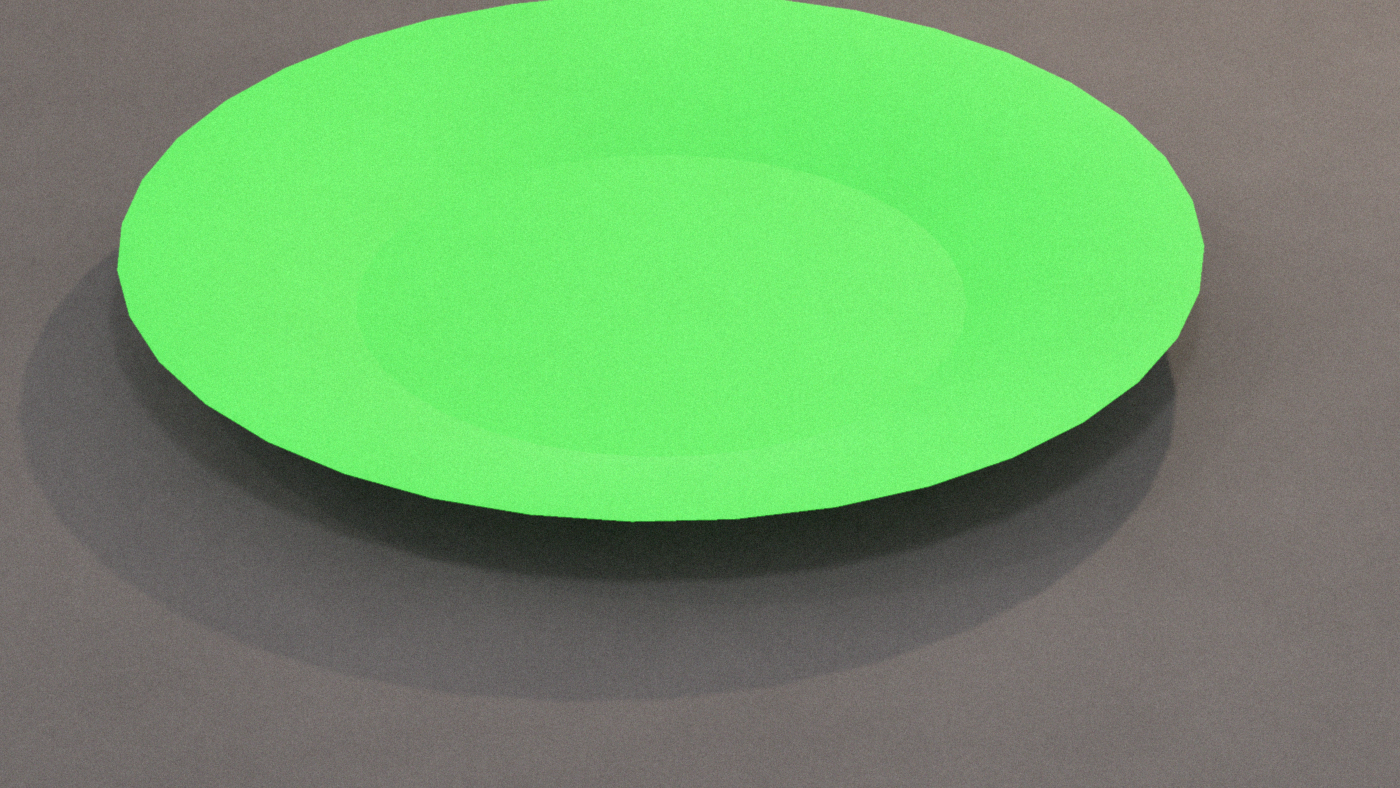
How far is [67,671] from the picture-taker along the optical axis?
0.836 meters

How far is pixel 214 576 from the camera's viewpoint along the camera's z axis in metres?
0.859

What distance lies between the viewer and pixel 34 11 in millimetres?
1031

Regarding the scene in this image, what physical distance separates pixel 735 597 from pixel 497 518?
0.045 m

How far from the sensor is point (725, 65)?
38.79 inches

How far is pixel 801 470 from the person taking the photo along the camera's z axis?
33.99 inches

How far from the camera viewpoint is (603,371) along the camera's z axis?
0.906m

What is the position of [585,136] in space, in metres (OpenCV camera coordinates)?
(-0.021, -0.046, 0.974)

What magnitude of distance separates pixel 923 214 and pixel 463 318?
0.087 meters

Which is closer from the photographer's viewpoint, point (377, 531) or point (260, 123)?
point (377, 531)

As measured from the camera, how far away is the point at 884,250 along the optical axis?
0.942 meters

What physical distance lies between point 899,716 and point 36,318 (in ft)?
0.619

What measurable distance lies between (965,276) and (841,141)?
48mm

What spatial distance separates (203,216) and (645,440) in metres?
0.097

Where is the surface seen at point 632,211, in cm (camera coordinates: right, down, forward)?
(-1.2, -3.2, 95.4)

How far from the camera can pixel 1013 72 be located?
974 mm

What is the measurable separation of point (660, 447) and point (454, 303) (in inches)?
2.34

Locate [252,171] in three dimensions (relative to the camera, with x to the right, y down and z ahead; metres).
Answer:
(-0.078, -0.039, 0.948)

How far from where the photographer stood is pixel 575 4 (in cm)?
99.6
